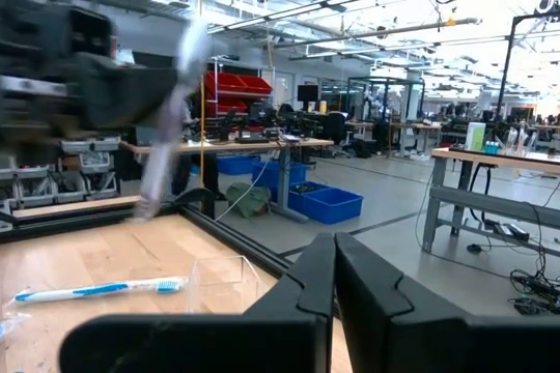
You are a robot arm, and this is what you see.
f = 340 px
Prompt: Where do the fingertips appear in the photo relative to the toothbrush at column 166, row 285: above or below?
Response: Above.

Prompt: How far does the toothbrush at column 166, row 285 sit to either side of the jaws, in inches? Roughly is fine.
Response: 7 inches left.

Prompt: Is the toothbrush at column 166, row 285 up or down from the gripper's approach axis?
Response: Down.

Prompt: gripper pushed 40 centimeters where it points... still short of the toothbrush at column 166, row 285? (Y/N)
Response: N.

